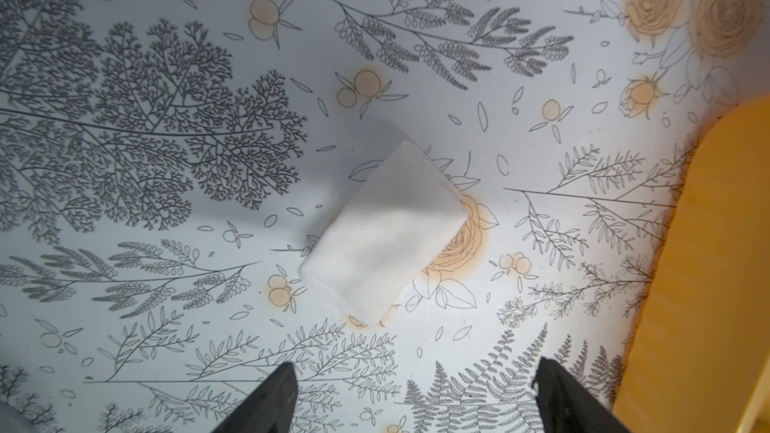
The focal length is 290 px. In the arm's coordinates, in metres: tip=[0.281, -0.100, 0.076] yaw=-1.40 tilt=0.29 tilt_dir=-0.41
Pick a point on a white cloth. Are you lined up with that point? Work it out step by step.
White cloth: pixel (386, 238)
Going straight down, the gripper lands at: (396, 287)
Gap right in the picture ≈ -0.004 m
Gap up in the picture ≈ 0.024 m
Picture right, in the arm's axes = (cos(yaw), sin(yaw)) = (cos(-1.40), sin(-1.40)) = (0.170, -0.985)
Picture up, in the arm's axes = (-sin(yaw), cos(yaw)) = (0.985, 0.170)
Move = gap right × picture right + gap up × picture up = -0.004 × (0.170, -0.985) + 0.024 × (0.985, 0.170) = (0.023, 0.008) m
Goal = tip + move = (0.281, -0.100) + (0.023, 0.008) = (0.304, -0.092) m
Length of the move = √(0.023² + 0.008²) = 0.024 m
Lined up (within 0.02 m)? 0.024 ≥ 0.02, so no
